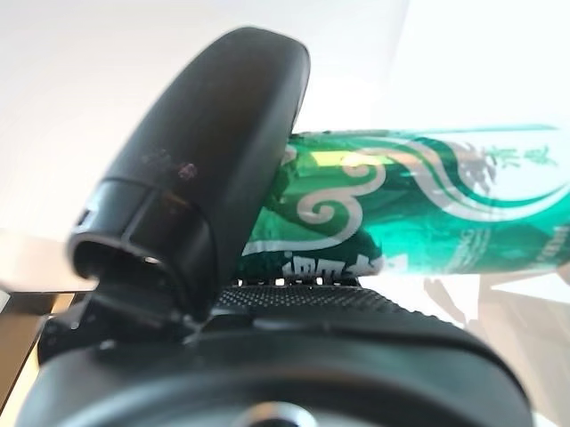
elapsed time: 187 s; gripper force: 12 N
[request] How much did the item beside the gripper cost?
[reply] Can't tell from the photo.
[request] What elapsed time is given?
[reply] 187 s
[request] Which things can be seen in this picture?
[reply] A black gripper, a green and white can-like container, and a pale background.
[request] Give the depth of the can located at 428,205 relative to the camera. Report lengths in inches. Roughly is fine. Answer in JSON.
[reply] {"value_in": 4}
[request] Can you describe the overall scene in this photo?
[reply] A black robotic gripper reaches in from the bottom and left of the view, next to a shiny green and white cylindrical container lying on its side. The container has swirling white designs and some printed characters. The background is mostly bright white, with a brownish edge at the lower left.
